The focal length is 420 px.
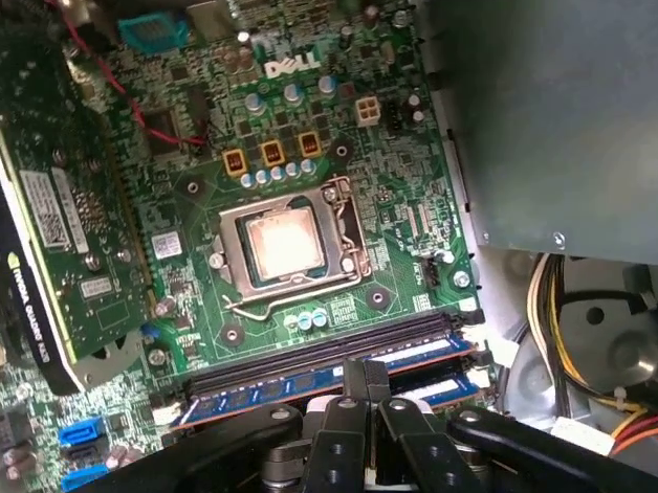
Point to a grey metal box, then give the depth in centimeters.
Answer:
(560,110), 12.6 centimeters

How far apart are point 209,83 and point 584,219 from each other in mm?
171

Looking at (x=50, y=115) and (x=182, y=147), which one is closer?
(x=50, y=115)

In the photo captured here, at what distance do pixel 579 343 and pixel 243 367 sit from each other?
0.180 m

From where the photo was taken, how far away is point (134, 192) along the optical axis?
202mm

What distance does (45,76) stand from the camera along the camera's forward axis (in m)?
0.160

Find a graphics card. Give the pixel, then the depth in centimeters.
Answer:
(68, 223), 14.8 centimeters

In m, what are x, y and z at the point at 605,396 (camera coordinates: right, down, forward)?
(0.137, 0.074, 0.202)

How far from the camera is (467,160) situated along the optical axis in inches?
8.09

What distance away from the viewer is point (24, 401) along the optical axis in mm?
204

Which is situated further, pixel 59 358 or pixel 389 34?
pixel 389 34

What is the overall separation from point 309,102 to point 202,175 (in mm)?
63

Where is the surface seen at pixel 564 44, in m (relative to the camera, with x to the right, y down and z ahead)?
(0.067, -0.057, 0.116)

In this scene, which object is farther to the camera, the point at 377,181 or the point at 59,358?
the point at 377,181

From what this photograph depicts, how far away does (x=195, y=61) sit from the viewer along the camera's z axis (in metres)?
0.200

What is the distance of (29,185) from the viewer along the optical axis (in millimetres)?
134

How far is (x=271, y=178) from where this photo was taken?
20.2cm

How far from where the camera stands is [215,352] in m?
0.206

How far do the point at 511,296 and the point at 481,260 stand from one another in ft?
0.085
